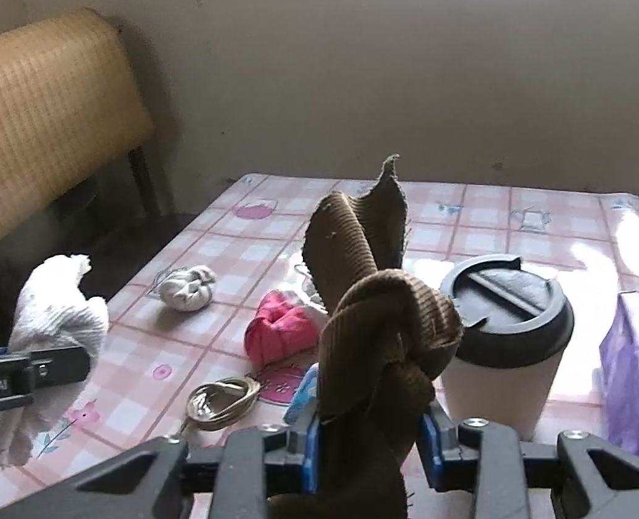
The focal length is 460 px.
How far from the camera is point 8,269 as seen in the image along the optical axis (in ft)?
3.200

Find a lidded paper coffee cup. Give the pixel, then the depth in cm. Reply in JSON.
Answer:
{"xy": [508, 351], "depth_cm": 20.9}

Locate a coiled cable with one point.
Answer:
(221, 401)

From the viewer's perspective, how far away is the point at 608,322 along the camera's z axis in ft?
1.173

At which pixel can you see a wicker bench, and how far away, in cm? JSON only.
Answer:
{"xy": [15, 135], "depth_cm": 83.5}

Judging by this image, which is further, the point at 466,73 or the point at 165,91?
the point at 165,91

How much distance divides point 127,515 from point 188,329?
1.327 ft

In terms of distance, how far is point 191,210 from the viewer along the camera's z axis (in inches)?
60.12

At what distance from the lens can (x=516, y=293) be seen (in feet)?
0.769

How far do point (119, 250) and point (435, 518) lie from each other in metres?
1.487

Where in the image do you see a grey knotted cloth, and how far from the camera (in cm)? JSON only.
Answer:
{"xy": [189, 287], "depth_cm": 46.3}

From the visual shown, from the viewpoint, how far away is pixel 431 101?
43.94 inches

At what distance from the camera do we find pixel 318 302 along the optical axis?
1.297ft

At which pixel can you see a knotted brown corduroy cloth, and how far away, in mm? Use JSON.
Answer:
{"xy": [378, 320], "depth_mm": 114}

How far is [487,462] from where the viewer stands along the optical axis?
74 millimetres

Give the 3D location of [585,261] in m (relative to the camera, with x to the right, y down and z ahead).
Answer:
(0.288, -0.002, 0.440)

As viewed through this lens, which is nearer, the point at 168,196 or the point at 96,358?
the point at 96,358

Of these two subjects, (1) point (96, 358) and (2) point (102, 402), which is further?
(2) point (102, 402)

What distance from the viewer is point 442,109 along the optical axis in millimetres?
1120

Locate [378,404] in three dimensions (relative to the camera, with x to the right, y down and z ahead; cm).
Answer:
(1.5, 3.7, 11.4)

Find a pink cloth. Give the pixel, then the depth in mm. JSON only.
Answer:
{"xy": [280, 335], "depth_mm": 378}

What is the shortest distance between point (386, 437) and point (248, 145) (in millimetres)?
1306

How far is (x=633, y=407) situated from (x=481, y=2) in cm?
104.3
